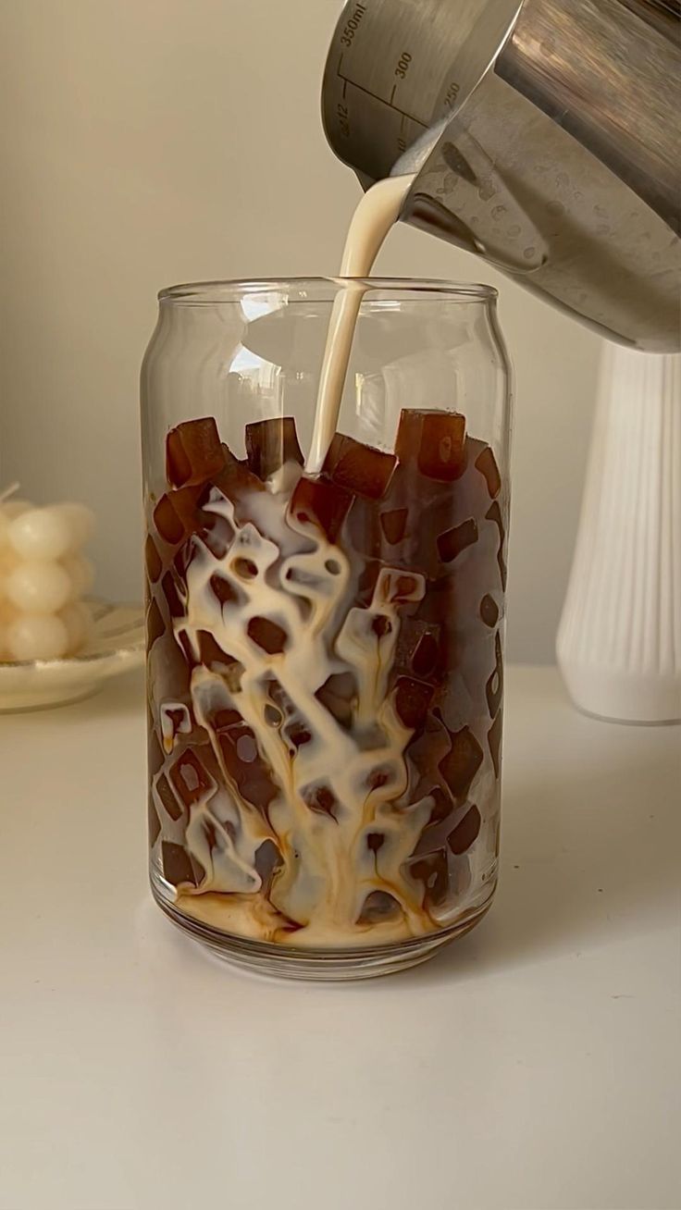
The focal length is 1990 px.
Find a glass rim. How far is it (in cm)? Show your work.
Location: (317, 283)
Opposite edges: (160, 290), (494, 288)
Size in pixels = √((494 - 160)² + (290 - 288)²) = 334 px
Physical size ≈ 6.8 cm
Distance = focal length · physical size / size in pixels = 1990 · 6.8 / 334 = 40.5 cm
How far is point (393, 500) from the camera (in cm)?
39.5
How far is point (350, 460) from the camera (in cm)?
39.4
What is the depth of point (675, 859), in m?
0.49
